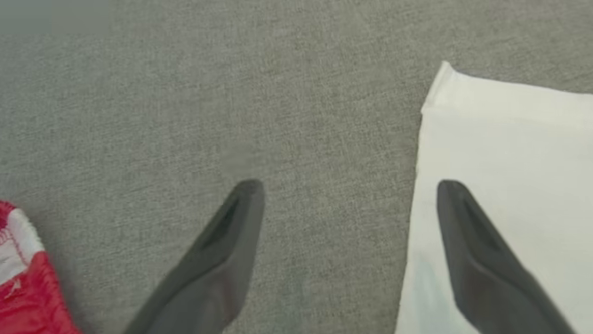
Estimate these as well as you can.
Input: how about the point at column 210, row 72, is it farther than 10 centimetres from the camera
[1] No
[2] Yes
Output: [2] Yes
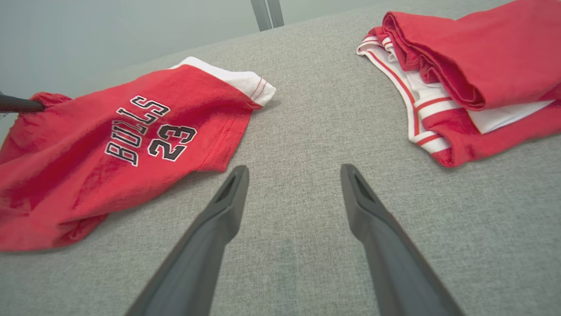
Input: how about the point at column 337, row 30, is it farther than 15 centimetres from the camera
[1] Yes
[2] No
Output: [1] Yes
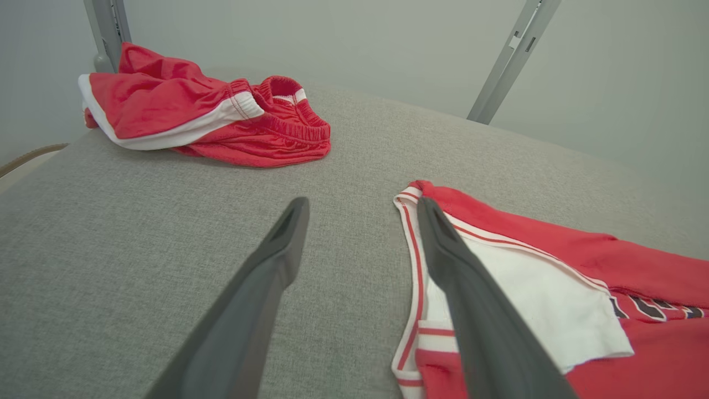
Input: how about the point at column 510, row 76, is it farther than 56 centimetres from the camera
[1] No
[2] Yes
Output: [2] Yes
